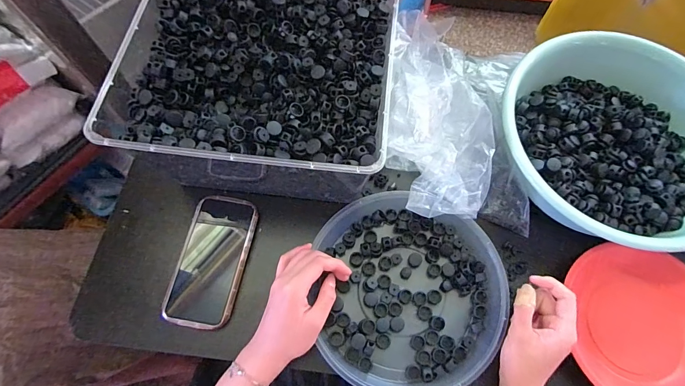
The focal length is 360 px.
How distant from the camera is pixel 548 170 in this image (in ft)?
1.37

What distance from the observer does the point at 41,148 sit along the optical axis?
0.80m

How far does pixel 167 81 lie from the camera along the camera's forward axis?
1.439ft

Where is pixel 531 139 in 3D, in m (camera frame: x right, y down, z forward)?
(0.244, -0.069, 0.456)

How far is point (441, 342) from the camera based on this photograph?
41.9 cm

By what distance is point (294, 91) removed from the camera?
1.420ft

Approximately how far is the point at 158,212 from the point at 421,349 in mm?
376

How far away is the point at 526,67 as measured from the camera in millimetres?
465

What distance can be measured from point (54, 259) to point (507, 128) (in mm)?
756

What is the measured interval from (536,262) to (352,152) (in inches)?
11.81

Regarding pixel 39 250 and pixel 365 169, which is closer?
pixel 365 169

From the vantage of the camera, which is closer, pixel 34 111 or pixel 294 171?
pixel 294 171

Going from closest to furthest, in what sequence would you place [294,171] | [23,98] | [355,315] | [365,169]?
[365,169], [294,171], [355,315], [23,98]

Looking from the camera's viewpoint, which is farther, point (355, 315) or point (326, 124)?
point (355, 315)

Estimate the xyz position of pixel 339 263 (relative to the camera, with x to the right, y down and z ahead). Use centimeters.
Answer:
(-0.3, 7.8, 40.4)

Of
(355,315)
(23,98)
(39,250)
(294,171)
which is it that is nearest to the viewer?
(294,171)

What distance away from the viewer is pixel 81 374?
62.9 cm

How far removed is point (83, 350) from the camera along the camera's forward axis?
62.6 centimetres

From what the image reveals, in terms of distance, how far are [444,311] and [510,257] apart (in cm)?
11.5

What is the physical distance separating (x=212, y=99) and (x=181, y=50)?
7.2 centimetres

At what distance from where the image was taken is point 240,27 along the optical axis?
470mm

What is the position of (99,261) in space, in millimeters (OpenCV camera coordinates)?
(-304, 87, 472)

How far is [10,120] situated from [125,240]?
49.5cm
